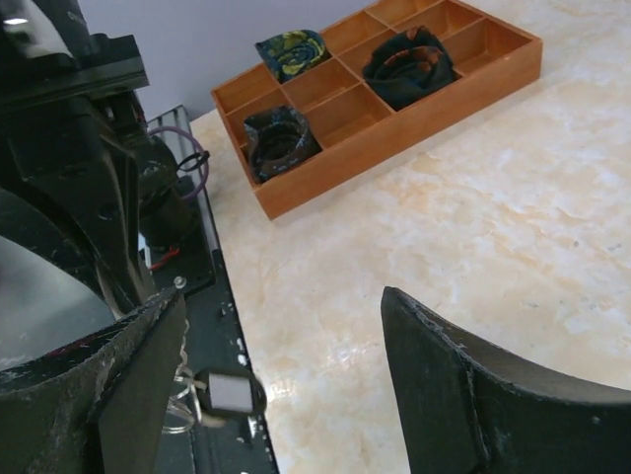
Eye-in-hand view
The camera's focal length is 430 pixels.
tool tip to the dark cloth at 406,71, distance please
(A) 0.413 m
(B) 0.226 m
(C) 0.756 m
=> (A) 0.413 m
